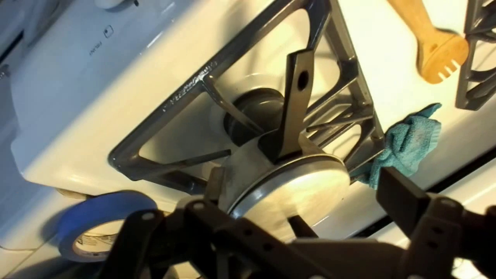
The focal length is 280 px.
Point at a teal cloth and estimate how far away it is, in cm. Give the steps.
Location: (412, 141)
Edges: (372, 187), (439, 103)
Span in the image = √((439 − 372)² + (187 − 103)²) = 107 px
Physical span ≈ 18.7 cm
Depth = focal length × physical span ÷ span in the image = 280 × 18.7 ÷ 107 = 48.9 cm
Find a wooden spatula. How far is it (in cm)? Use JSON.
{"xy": [441, 54], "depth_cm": 37.8}
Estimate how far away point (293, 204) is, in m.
0.266
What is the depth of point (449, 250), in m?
0.083
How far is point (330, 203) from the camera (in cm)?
30.0
